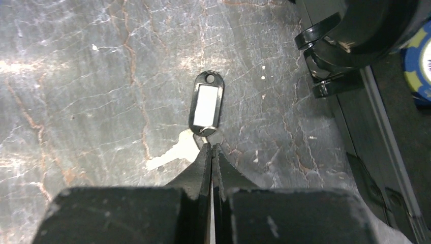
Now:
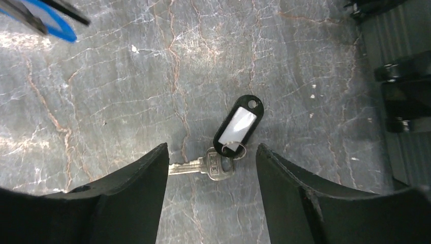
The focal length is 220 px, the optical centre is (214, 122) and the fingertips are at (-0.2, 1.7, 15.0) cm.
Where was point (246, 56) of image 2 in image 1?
[195, 44]
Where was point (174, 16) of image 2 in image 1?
[127, 14]
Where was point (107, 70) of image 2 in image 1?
[72, 69]
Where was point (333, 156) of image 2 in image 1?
[290, 136]
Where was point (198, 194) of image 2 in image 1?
[160, 181]
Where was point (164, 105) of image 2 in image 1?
[124, 97]
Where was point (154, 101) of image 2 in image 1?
[115, 94]
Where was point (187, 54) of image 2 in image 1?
[141, 47]
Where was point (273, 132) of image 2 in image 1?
[227, 116]
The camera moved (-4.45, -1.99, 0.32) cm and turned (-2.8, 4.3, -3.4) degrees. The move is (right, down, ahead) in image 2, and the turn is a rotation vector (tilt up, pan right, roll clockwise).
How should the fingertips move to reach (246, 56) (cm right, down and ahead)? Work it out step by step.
Same point in image 1: (195, 44)
Lens distortion: small
Without the rotation = (195, 44) rotated by (2.8, -4.3, 3.4) degrees = (183, 29)
Disparity in x = 183 - 246 = -63 px
Pixels from centre = 183 - 214 = -31 px
Depth = (focal length × move right - pixels from centre × move ahead) / disparity = (220 × (-4.45) - (-31) × 0.32) / (-63) = (-979 - (-9.92)) / (-63) = -969.08 / (-63) = 15.4 cm
Right of the camera = (x - centre x) × depth / focal length = (246 - 214) × 15.4 / 220 = 2.2 cm
Down from the camera = (y - centre y) × depth / focal length = (56 - 122) × 15.4 / 220 = -4.6 cm
Offset = (right, down, depth) - fingertips = (2.2, -4.6, 15.4) - (-0.2, 1.7, 15.0) = (2.4, -6.3, 0.4) cm
Between the fingers? no
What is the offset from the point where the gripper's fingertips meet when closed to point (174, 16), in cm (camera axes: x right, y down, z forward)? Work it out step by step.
Same point in image 1: (127, 14)
Lens distortion: small
Without the rotation = (127, 14) rotated by (2.8, -4.3, 3.4) degrees = (112, -9)
Disparity in x = 112 - 174 = -62 px
Pixels from centre = 112 - 214 = -102 px
Depth = (focal length × move right - pixels from centre × move ahead) / disparity = (220 × (-4.45) - (-102) × 0.32) / (-62) = (-979 - (-32.64)) / (-62) = -946.36 / (-62) = 15.3 cm
Right of the camera = (x - centre x) × depth / focal length = (174 - 214) × 15.3 / 220 = -2.8 cm
Down from the camera = (y - centre y) × depth / focal length = (16 - 122) × 15.3 / 220 = -7.4 cm
Offset = (right, down, depth) - fingertips = (-2.8, -7.4, 15.3) - (-0.2, 1.7, 15.0) = (-2.6, -9.1, 0.3) cm
Between the fingers? no
